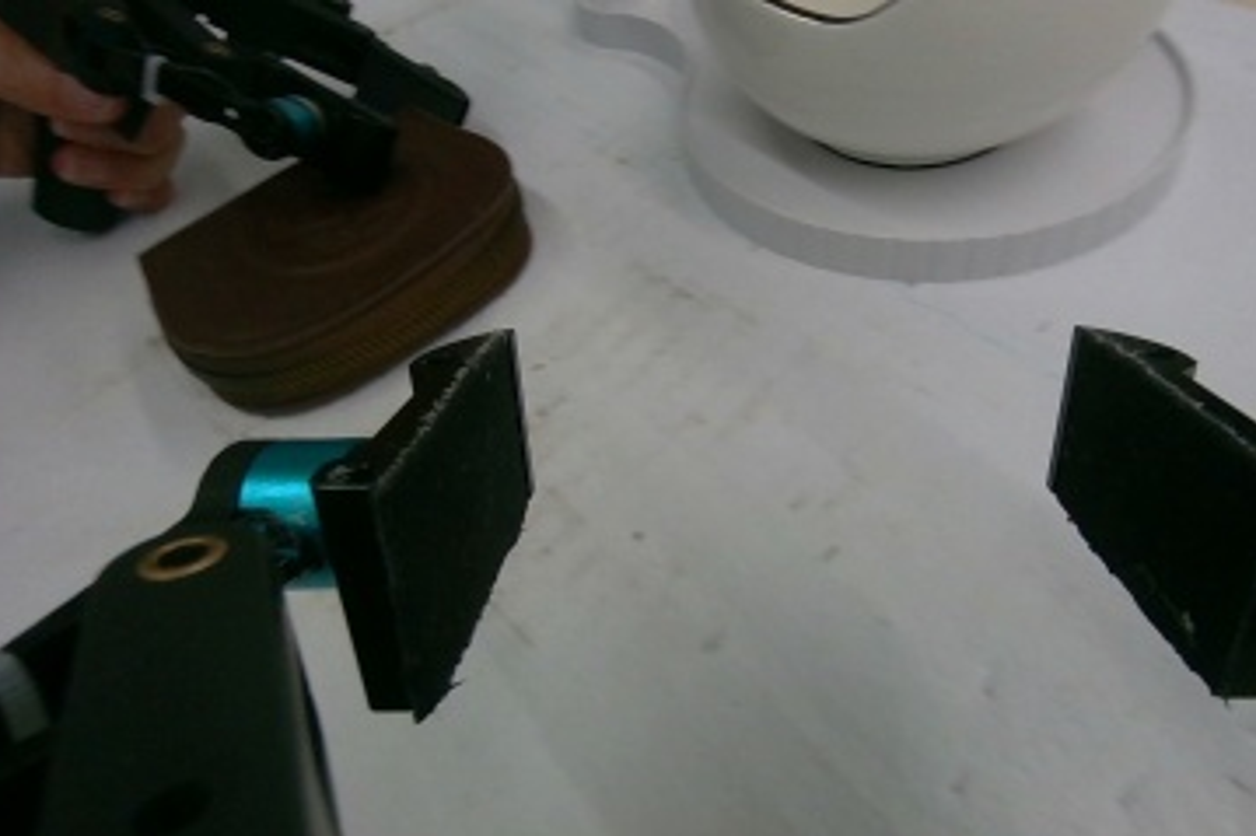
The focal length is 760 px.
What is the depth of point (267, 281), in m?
0.211
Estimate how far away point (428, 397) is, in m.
0.087
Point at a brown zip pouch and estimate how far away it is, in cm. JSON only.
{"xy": [316, 278], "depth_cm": 21.0}
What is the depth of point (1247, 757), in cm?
13.4
